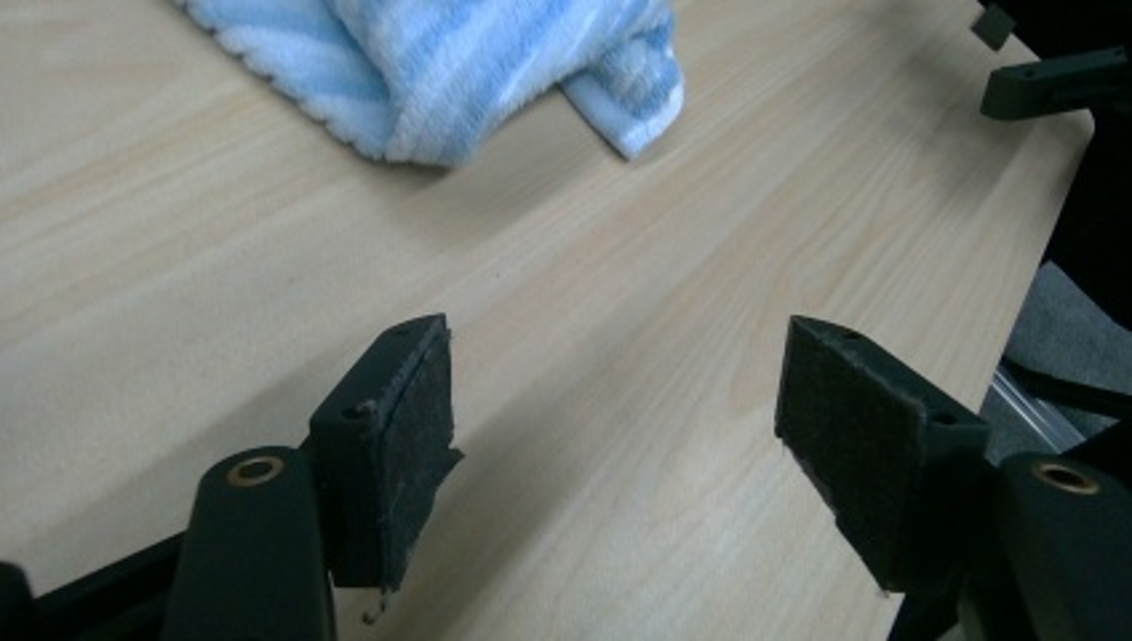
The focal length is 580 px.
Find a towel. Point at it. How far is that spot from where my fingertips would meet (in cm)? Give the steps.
Where the fingertips would meet: at (615, 359), depth ≈ 11.4 cm
Towel: at (409, 73), depth ≈ 13.6 cm
Forward = object depth - fingertip depth = 13.6 - 11.4 = 2.2 cm
Right of the fingertips ≈ -4.6 cm
Down from the fingertips ≈ -6.6 cm
Distance = √(forward² + right² + down²) = √(2.2² + (-4.6)² + (-6.6)²) = 8.3 cm
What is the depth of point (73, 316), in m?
0.119
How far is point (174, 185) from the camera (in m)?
0.137
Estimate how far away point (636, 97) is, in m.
0.189
